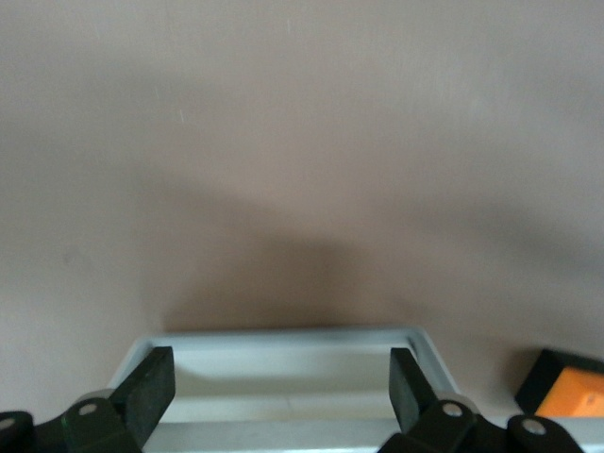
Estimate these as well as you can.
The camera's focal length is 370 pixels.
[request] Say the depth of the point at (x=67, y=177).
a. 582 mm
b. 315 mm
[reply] b.
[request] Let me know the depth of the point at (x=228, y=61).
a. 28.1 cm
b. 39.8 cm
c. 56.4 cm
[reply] a.
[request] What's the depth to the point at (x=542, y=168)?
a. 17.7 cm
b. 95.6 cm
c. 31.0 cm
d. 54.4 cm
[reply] c.
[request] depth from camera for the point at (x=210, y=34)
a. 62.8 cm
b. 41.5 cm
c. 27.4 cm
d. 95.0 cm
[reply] c.
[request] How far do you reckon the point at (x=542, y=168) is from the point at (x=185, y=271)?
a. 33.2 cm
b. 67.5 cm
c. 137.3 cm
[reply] a.
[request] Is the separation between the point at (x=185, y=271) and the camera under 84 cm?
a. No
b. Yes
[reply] b.
